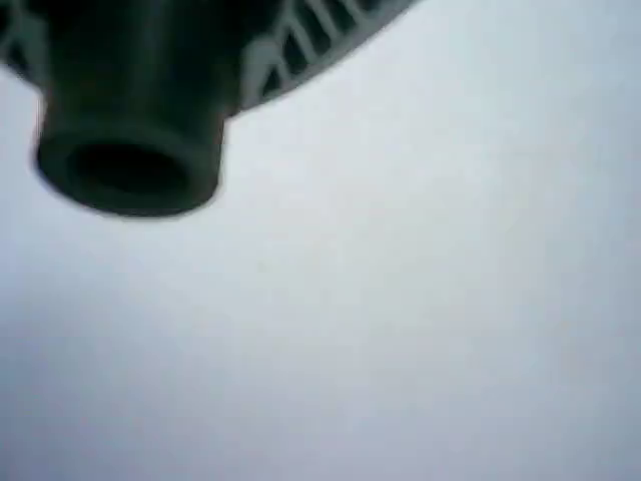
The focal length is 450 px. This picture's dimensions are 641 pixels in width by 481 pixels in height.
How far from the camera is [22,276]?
164 mm

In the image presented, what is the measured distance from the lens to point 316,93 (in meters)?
0.166

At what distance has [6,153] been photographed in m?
0.151

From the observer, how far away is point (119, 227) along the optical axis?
0.167 metres

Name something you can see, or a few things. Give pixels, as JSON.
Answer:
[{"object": "dark sleeve", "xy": [129, 150]}]

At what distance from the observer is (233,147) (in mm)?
166

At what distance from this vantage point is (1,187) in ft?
0.505
